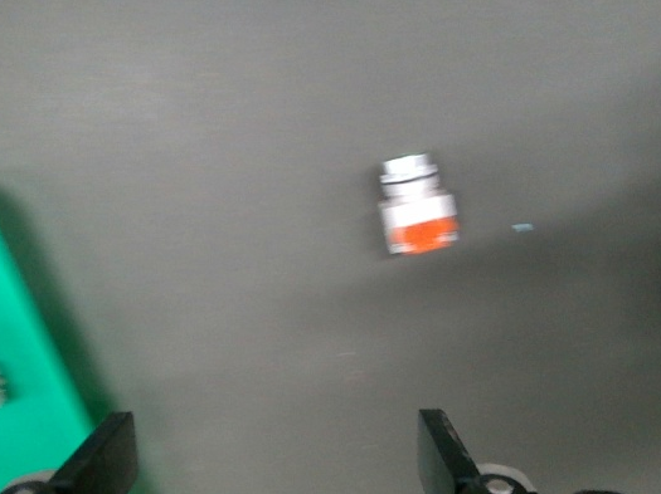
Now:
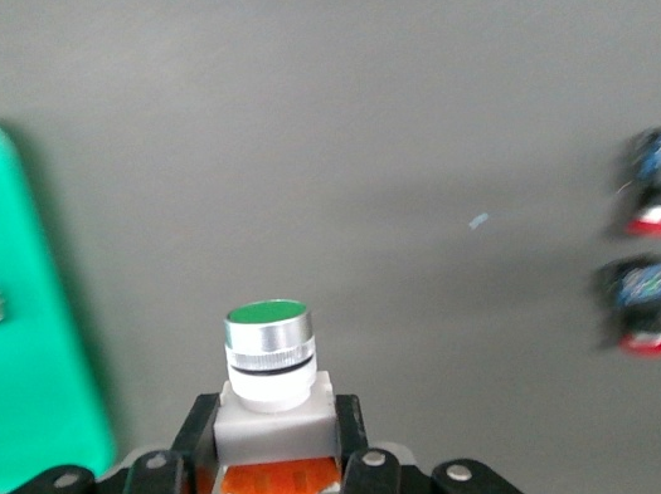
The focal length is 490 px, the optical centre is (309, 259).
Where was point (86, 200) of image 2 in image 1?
[79, 258]
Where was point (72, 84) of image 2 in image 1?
[47, 133]
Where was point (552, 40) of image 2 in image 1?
[587, 9]
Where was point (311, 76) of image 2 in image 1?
[313, 87]
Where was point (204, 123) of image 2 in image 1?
[199, 157]
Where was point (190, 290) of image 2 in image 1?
[207, 343]
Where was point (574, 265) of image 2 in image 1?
[640, 263]
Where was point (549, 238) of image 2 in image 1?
[608, 235]
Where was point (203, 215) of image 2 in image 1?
[211, 259]
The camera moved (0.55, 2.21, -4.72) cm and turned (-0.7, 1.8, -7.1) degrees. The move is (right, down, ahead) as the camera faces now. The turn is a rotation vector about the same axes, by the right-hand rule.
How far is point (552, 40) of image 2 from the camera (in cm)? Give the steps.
In image 1: (587, 9)
Lens distortion: small
Without the rotation = (587, 9) rotated by (0.7, -1.8, 7.1) degrees = (597, 41)
Shift in x = 597 - 552 = 45 px
Pixels from centre = 597 - 309 = 288 px
Depth = (focal length * move right - pixels from centre * move ahead) / shift = (490 * 0.55 - 288 * (-4.72)) / 45 = (269.5 - (-1359.36)) / 45 = 1628.86 / 45 = 36.2 cm
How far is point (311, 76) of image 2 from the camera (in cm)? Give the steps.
In image 1: (313, 87)
Lens distortion: small
Without the rotation = (313, 87) rotated by (0.7, -1.8, 7.1) degrees = (319, 81)
Shift in x = 319 - 311 = 8 px, too small to triangulate
Depth by eye ≈ 36.3 cm
